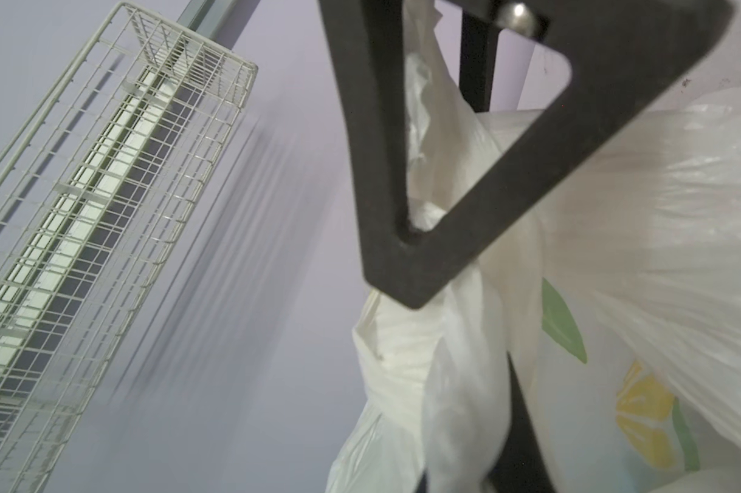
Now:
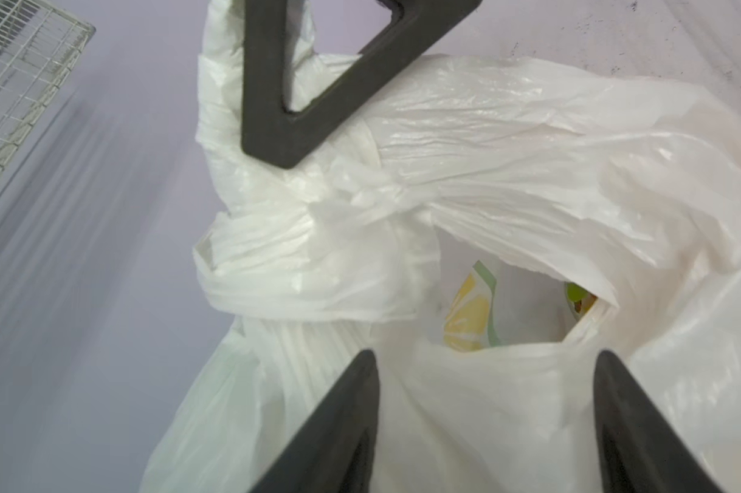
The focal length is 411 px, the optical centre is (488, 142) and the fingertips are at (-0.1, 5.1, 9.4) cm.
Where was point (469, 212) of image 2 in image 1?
[656, 326]
